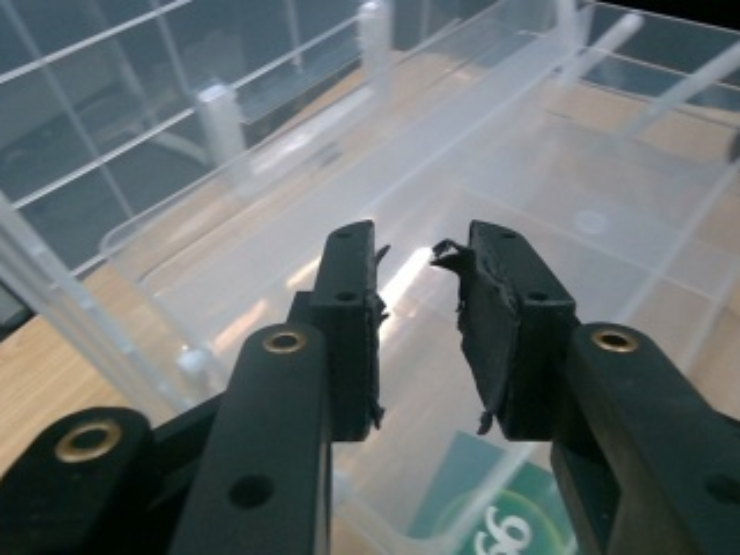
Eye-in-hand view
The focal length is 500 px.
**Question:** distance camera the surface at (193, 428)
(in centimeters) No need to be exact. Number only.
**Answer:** 7

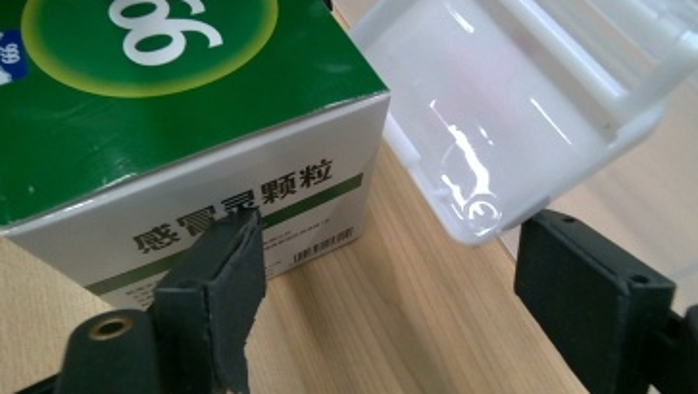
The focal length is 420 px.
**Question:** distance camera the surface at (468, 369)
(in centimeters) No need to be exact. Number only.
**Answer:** 13

